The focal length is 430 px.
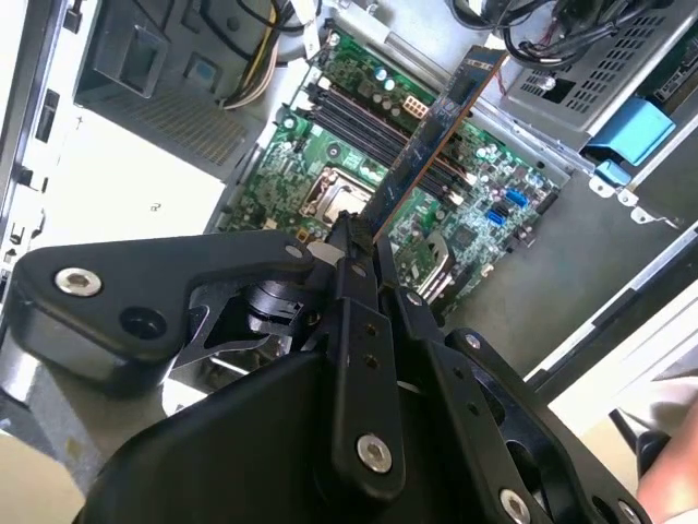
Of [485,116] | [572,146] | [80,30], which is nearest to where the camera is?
[80,30]

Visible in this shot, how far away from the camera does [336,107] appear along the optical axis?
1.134 feet

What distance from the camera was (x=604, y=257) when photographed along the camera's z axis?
1.027 ft

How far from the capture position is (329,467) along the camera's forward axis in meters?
0.06

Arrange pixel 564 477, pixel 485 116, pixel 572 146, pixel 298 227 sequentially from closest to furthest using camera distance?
pixel 564 477, pixel 572 146, pixel 485 116, pixel 298 227

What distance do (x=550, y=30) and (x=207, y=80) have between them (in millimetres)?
269

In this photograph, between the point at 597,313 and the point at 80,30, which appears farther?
the point at 597,313

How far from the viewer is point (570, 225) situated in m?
0.36

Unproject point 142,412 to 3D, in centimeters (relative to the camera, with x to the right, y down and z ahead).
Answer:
(-3.1, 2.3, 6.5)

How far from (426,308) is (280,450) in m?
0.07

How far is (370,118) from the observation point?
34.8 centimetres

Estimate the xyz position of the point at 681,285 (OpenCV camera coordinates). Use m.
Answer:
(0.197, 0.014, 0.252)

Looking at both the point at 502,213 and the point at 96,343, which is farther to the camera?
the point at 502,213

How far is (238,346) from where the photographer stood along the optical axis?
0.10 meters

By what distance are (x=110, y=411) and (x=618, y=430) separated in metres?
1.08

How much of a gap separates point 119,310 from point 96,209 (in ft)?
0.67

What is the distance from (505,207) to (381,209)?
0.27 m

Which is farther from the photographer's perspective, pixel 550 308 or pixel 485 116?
pixel 485 116

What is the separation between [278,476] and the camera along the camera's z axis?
0.197ft

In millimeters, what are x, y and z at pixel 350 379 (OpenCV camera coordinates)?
(1, 20, 75)

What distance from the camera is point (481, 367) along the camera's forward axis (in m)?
0.10

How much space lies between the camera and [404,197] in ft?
0.49

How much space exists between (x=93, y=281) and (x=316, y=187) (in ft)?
1.05
